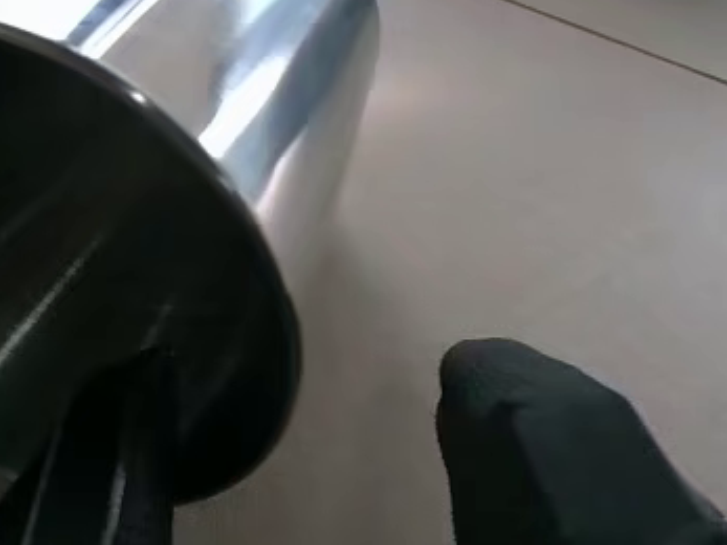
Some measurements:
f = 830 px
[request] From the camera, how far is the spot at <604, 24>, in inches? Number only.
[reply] 9.6
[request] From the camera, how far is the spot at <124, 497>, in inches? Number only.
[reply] 2.5
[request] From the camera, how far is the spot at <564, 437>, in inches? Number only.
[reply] 2.8
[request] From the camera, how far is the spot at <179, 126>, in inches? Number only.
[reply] 2.6
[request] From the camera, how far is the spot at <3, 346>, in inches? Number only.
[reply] 3.8
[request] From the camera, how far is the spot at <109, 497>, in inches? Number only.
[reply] 2.4
